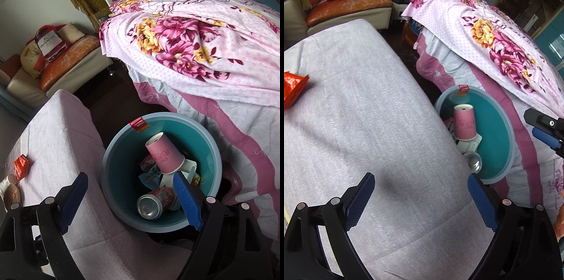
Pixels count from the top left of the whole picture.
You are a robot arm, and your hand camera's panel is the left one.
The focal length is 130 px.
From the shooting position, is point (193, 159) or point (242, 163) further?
point (193, 159)

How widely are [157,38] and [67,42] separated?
4.091 feet

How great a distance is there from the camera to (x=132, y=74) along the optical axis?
50.7cm

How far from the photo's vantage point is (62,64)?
82.2 cm

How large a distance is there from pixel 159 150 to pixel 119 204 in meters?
0.15

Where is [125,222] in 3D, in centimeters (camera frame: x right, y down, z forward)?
(-2.4, 14.8, 20.6)

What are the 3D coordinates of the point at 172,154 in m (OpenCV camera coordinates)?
(0.077, 0.033, 0.303)

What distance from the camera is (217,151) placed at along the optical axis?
20.7 centimetres

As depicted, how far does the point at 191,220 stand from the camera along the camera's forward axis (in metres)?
0.07

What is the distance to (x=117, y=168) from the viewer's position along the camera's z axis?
0.990ft

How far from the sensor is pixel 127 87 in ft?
3.45

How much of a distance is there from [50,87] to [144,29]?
0.97 metres

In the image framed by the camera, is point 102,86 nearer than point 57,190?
No

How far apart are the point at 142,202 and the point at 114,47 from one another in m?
0.58

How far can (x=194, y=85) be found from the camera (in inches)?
8.81

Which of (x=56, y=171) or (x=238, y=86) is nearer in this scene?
(x=238, y=86)

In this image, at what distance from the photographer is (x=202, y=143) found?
9.92 inches
